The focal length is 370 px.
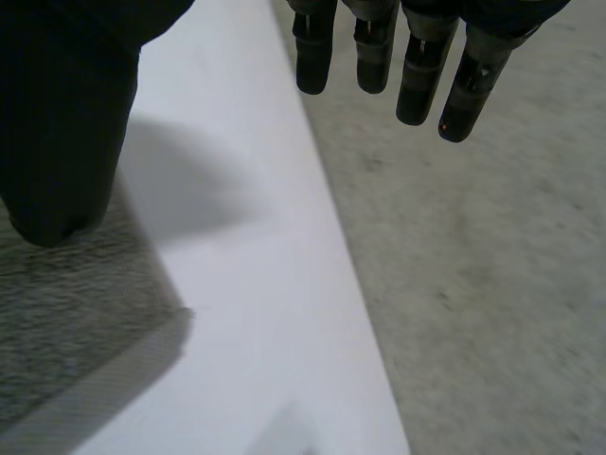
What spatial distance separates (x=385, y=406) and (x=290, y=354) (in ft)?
0.893

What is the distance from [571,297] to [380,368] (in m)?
0.256

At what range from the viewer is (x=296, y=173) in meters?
0.431

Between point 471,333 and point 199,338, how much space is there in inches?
16.24

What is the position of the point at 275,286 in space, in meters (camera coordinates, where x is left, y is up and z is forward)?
(0.020, -0.050, 0.301)

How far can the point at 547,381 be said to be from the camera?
467 mm

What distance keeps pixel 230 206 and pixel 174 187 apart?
57mm

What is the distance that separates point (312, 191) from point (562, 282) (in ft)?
1.067

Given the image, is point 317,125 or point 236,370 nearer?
point 236,370

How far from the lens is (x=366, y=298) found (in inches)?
21.29

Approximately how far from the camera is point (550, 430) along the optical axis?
18.59 inches

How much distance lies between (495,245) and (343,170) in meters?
0.223

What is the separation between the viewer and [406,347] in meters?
0.528

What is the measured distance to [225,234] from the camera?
0.848ft

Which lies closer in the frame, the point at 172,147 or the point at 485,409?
the point at 172,147

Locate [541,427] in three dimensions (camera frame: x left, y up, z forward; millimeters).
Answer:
(-311, -262, 476)

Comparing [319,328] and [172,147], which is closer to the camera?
[172,147]

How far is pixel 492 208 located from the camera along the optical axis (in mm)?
470

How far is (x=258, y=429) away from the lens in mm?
231

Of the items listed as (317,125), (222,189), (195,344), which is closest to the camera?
(195,344)

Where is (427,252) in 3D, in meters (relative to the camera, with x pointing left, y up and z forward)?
(-0.173, -0.038, 0.504)

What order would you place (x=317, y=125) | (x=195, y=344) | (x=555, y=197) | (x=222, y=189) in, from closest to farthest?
(x=195, y=344)
(x=222, y=189)
(x=555, y=197)
(x=317, y=125)

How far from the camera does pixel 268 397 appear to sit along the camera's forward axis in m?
0.248
